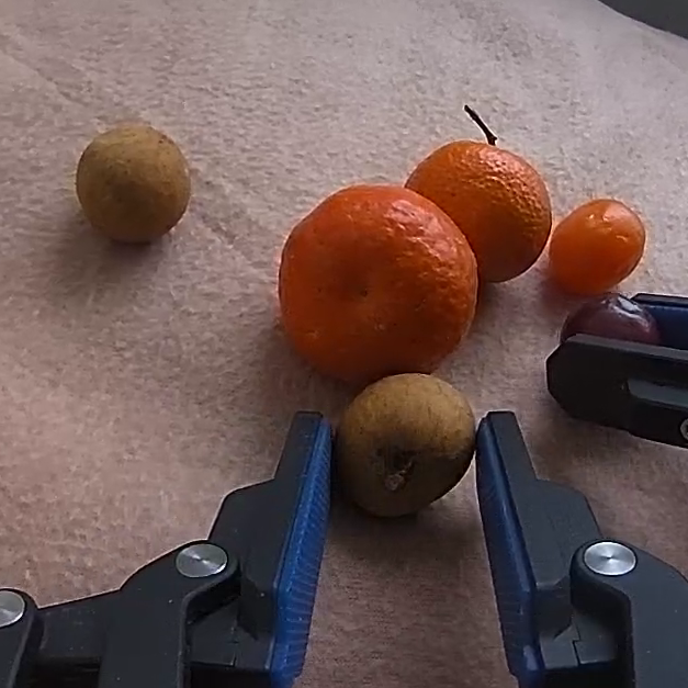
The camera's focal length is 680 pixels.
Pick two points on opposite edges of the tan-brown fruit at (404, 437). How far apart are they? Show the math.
Real size ~ 2.6 cm
Edge pixels: (404, 374), (404, 514)
Apparent size = 514 - 374 = 140 px
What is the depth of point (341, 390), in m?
0.140
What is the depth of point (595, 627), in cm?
7.1
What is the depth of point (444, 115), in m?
0.216
